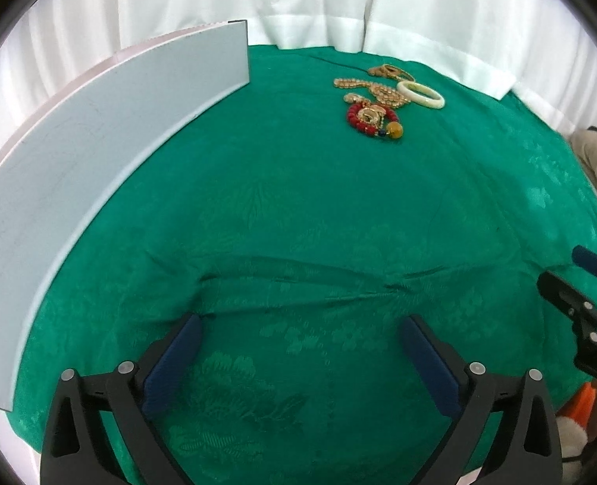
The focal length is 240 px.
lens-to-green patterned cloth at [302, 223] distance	14.3 centimeters
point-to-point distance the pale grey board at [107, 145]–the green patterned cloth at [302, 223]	17.1 centimeters
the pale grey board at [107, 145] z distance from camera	13.6 centimeters
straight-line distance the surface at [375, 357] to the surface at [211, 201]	13.6 centimeters
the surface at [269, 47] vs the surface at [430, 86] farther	The surface at [269, 47]
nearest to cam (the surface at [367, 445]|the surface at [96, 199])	The surface at [367, 445]
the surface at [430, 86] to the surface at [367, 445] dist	50.0 centimeters
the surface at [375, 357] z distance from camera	9.9 centimeters
